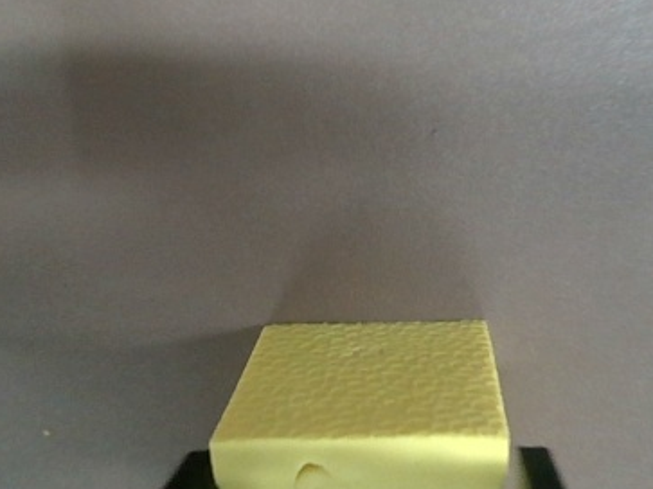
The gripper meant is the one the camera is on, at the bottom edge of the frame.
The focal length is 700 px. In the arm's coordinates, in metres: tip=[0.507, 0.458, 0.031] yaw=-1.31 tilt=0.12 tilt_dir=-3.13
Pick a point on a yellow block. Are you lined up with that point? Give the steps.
Yellow block: at (362, 480)
Going straight down, the gripper lands at: (368, 475)
Error right in the image ~ 0.001 m
Error up in the image ~ 0.016 m
Image right, in the arm's axes = (cos(yaw), sin(yaw)) = (cos(-1.31), sin(-1.31)) = (0.258, -0.966)
Image up, in the arm's axes = (-sin(yaw), cos(yaw)) = (0.966, 0.258)
Move = error right * image right + error up * image up = 0.001 * (0.258, -0.966) + 0.016 * (0.966, 0.258) = (0.016, 0.003) m
Goal = tip + move = (0.507, 0.458) + (0.016, 0.003) = (0.523, 0.461) m
Length of the move = sqrt(0.016**2 + 0.003**2) = 0.016 m
Lined up (within 0.02 m)? 0.016 < 0.02, so yes
